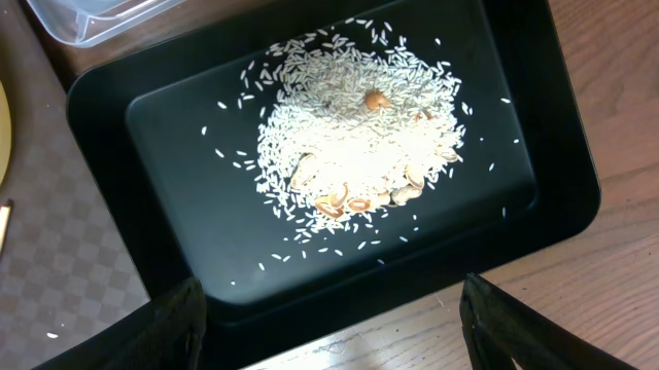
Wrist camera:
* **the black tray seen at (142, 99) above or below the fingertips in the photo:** above
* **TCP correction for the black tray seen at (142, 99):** left by 0.119 metres; up by 0.032 metres
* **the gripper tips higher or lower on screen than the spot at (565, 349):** higher
